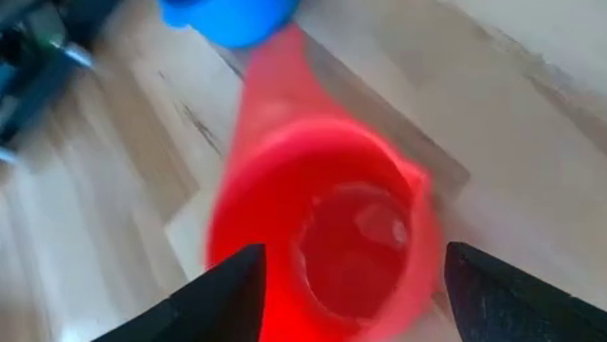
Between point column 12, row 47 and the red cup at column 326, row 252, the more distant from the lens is point column 12, row 47.
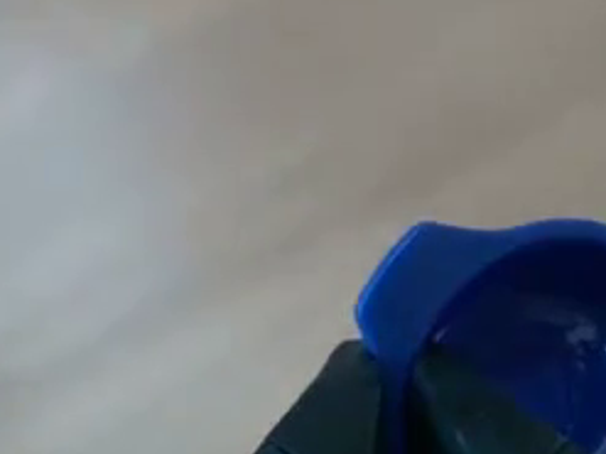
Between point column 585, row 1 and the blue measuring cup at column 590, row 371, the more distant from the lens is point column 585, row 1.
